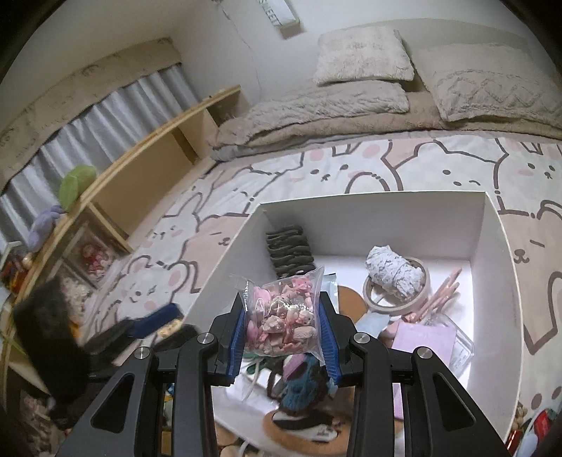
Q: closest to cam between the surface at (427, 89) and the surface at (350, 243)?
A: surface at (350, 243)
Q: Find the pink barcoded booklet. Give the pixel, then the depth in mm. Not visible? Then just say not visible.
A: not visible
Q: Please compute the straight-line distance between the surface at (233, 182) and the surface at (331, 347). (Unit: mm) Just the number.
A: 718
